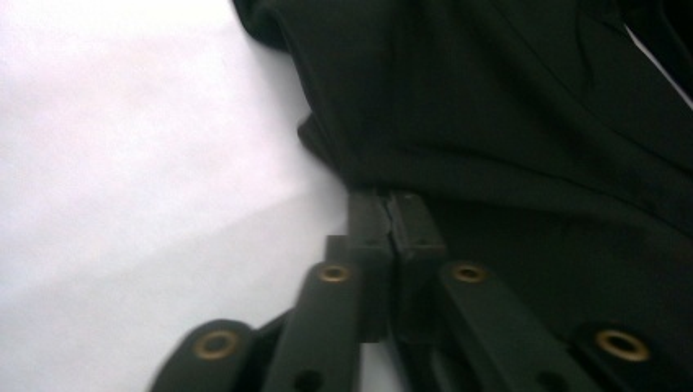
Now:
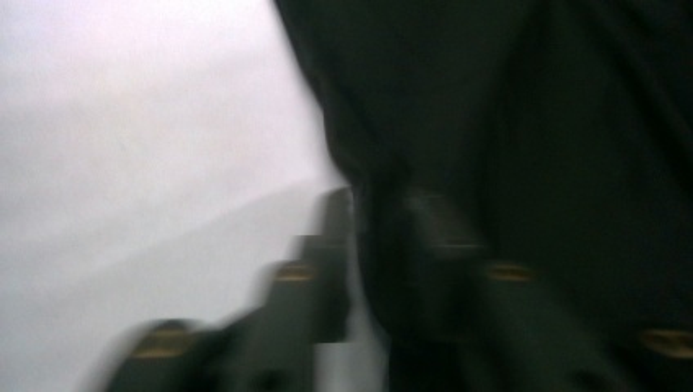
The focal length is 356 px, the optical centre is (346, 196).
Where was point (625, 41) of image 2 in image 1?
out of view
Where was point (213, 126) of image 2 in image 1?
[107, 35]
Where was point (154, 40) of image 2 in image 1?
out of view
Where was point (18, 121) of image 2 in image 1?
out of view
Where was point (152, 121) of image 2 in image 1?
[31, 27]
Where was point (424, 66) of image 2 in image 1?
out of view
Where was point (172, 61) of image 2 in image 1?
out of view
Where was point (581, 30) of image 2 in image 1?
out of view
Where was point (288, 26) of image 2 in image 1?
out of view
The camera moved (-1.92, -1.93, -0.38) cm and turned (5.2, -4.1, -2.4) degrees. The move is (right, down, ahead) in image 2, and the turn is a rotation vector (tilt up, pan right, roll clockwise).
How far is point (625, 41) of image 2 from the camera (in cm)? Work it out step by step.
Match in image 1: out of view, so can't triangulate
Estimated depth ≈ 17.5 cm
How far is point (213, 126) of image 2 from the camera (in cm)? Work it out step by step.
Match in image 1: (107, 35)
Lens distortion: small
Without the rotation = (107, 35) rotated by (-5.2, 4.1, 2.4) degrees = (156, 70)
Parallax in x = 156 − 213 = -57 px
Pixels from centre = 156 − 346 = -190 px
Depth = (focal length × move right − pixels from centre × move ahead) ÷ parallax = (356 × (-1.92) − (-190) × (-0.38)) ÷ (-57) = (-683.52 − 72.2) ÷ (-57) = -755.72 ÷ (-57) = 13.3 cm
